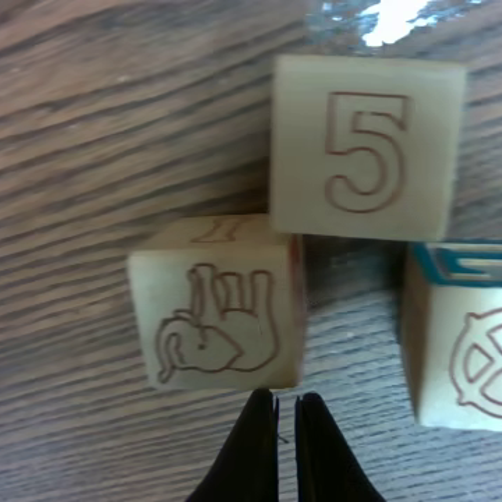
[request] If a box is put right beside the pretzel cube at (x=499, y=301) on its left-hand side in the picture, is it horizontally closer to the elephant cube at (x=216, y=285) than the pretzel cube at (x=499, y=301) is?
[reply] Yes.
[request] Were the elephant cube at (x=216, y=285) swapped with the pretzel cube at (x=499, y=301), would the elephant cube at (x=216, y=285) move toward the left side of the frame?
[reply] No.
